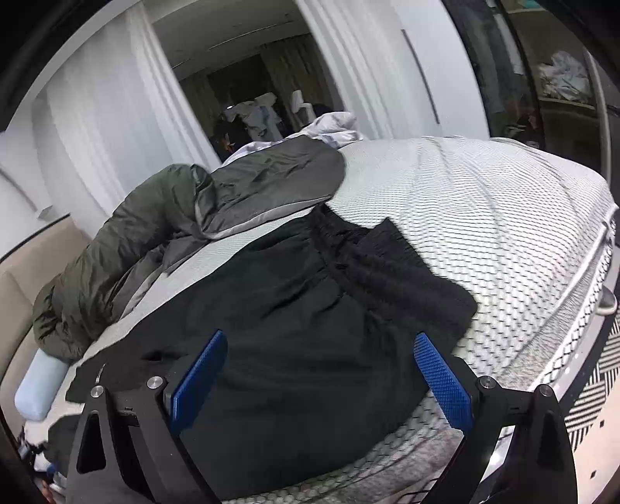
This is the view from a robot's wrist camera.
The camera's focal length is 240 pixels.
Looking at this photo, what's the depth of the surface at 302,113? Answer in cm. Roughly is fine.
~227 cm
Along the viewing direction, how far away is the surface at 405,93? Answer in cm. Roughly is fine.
~149 cm
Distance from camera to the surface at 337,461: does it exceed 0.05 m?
yep
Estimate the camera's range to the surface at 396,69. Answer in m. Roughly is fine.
~1.39 m
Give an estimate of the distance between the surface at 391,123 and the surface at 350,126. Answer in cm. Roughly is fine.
~64 cm
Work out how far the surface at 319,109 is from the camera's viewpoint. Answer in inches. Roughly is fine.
~89 in
